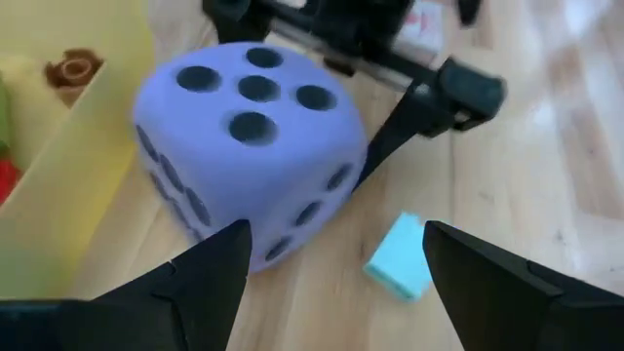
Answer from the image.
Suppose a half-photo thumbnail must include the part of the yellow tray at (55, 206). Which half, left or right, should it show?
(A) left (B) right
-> A
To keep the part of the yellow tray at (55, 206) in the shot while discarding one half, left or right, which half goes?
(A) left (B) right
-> B
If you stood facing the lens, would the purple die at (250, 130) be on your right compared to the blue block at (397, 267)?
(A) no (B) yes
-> B
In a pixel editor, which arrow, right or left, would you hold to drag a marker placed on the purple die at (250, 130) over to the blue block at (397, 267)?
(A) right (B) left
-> A
